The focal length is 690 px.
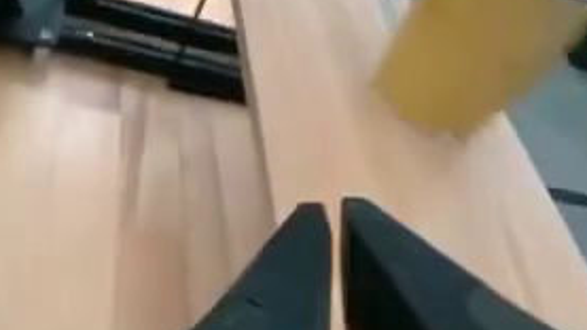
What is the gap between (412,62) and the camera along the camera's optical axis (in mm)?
417

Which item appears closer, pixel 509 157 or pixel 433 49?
pixel 433 49

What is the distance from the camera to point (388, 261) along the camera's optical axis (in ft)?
0.274

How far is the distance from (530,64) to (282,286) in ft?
1.194

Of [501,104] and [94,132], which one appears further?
[94,132]

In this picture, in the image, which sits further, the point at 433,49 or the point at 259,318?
the point at 433,49

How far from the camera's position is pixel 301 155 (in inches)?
14.27

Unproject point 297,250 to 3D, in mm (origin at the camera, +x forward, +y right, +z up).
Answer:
(86, 0, -11)

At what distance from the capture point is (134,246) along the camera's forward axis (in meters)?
0.460

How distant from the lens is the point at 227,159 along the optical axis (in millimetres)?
557

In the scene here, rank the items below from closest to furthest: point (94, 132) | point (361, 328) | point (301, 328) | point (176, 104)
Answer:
point (301, 328)
point (361, 328)
point (94, 132)
point (176, 104)

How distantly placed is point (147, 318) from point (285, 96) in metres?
0.163

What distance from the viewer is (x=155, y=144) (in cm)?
53.3

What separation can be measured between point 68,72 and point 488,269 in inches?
14.22

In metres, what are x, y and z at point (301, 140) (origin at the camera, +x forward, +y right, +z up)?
(0.371, 0.004, 0.014)

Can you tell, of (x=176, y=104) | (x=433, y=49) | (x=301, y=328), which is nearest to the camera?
(x=301, y=328)

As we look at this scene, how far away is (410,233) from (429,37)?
0.327 meters

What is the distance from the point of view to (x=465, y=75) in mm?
405

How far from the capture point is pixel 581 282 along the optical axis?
1.279 ft

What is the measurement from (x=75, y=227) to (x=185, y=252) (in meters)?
0.076

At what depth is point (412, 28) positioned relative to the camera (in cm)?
41.4

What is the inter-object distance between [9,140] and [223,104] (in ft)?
0.635

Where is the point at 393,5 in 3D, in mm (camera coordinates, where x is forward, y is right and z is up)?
(478, 69, 112)
